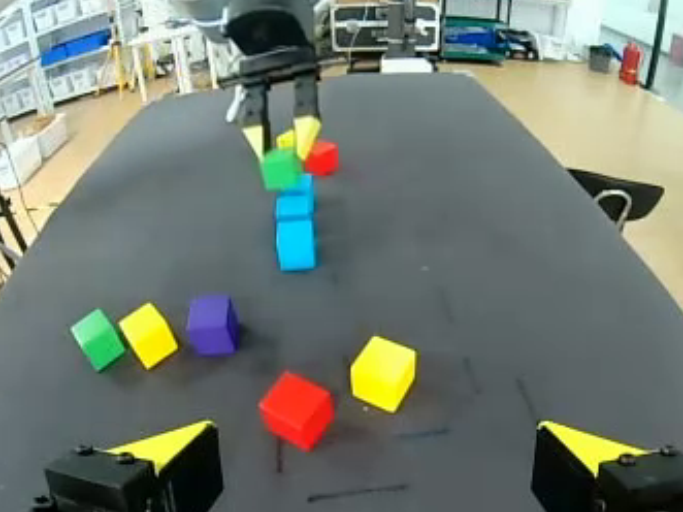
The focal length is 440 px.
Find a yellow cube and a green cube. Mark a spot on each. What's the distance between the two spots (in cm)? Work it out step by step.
Yellow cube: pixel (386, 364), depth ≈ 25.9 cm
Green cube: pixel (98, 337), depth ≈ 26.7 cm
Difference across the image ≈ 21.4 cm
Depth difference = 26.7 - 25.9 = 0.8 cm
Distance = √(difference across the image² + depth difference²) = √(21.4² + 0.8²) = 21.4 cm
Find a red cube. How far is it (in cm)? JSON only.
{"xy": [300, 405], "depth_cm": 23.6}
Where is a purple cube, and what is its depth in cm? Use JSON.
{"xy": [211, 321], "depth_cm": 28.2}
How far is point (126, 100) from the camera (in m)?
3.42
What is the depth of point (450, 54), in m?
3.71
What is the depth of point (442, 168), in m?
0.51
